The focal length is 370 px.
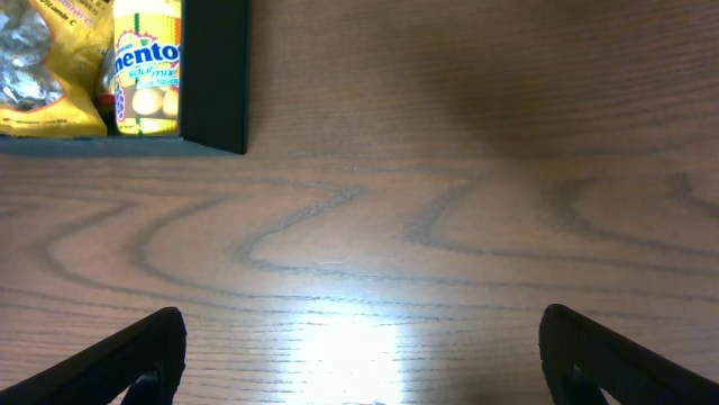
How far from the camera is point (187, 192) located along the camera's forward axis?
0.976 feet

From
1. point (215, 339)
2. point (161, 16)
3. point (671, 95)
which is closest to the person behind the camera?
point (161, 16)

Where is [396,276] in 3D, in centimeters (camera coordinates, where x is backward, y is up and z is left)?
(-26.9, -5.5, -2.9)

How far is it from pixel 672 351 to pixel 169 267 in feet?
1.217

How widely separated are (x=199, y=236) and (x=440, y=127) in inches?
8.20

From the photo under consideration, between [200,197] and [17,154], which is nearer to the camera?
[200,197]

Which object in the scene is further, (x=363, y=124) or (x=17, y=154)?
(x=17, y=154)

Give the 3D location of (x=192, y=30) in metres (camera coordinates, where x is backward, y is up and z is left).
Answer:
(-0.220, 0.103, 0.100)

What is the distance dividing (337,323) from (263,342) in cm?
6.2

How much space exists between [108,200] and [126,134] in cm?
11.2

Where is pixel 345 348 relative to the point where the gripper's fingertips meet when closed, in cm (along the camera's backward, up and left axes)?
(-18.0, -7.6, 0.8)

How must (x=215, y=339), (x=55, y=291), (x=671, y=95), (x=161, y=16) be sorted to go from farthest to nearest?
(x=55, y=291) → (x=215, y=339) → (x=671, y=95) → (x=161, y=16)

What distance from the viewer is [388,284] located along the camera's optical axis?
27.0 centimetres

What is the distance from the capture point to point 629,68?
24.5 centimetres

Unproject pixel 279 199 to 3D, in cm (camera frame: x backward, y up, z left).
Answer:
(-28.4, 0.1, 6.0)

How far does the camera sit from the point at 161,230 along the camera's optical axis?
0.301m

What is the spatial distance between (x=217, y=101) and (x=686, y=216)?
0.323 metres

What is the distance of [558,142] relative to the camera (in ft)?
0.827

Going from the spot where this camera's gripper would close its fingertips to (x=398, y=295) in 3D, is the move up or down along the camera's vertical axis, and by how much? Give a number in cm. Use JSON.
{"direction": "down", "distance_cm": 3.5}

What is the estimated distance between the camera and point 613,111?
247 mm

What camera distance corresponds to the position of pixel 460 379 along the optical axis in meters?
0.260

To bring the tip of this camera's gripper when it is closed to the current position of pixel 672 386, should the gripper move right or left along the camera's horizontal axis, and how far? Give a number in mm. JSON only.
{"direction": "right", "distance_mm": 48}

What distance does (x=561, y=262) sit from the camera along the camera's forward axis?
0.822 ft

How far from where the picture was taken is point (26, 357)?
0.321 metres

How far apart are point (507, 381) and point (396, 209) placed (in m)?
0.144

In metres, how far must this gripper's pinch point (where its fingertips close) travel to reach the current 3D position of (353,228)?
0.180
